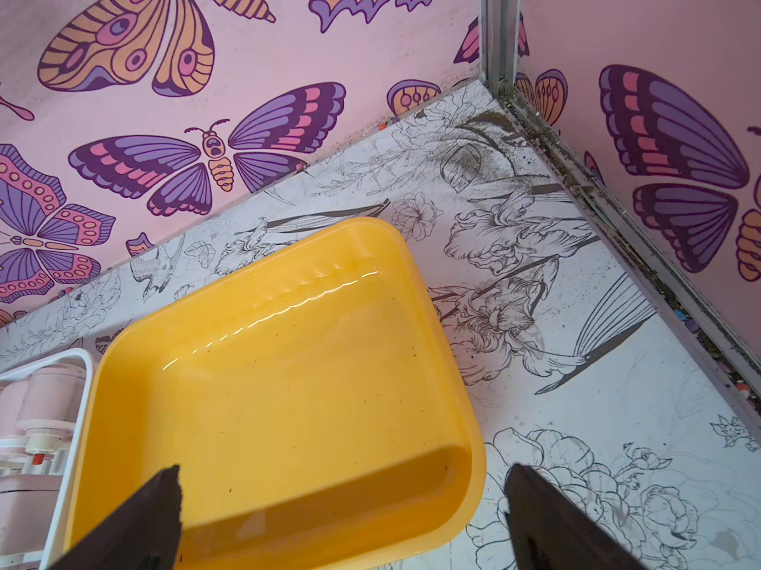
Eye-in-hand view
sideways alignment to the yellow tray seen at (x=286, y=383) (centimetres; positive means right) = -6.2
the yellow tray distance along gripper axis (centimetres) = 21.8
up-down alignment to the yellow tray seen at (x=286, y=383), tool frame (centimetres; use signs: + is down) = 14.8
